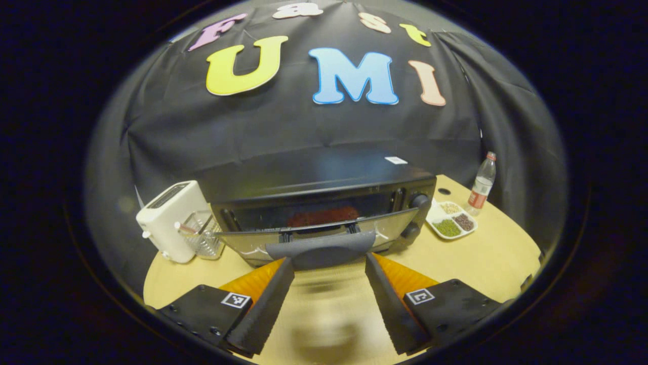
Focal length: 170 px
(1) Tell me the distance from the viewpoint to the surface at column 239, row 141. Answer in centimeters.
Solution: 53.2
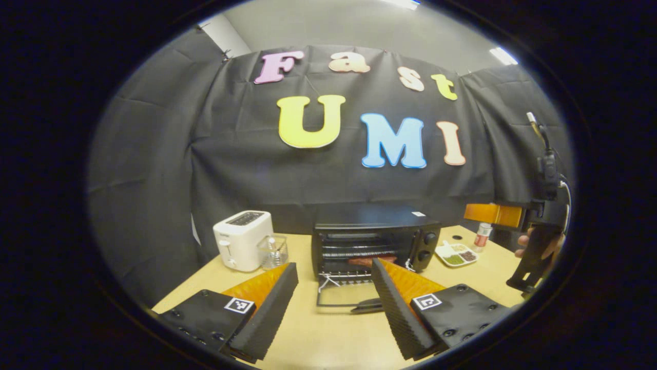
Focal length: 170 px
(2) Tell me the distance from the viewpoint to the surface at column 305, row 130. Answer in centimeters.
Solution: 75.6
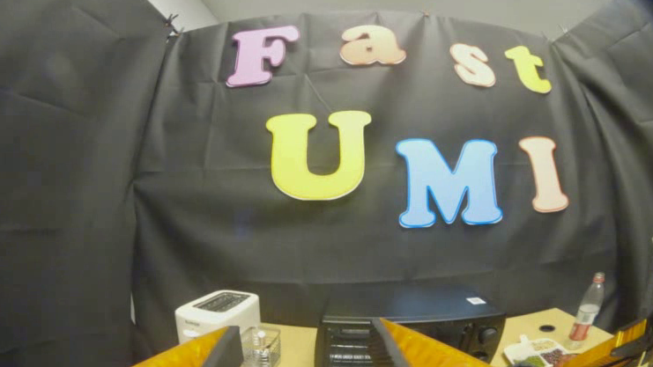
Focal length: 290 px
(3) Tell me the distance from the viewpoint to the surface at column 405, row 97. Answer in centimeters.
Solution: 95.4
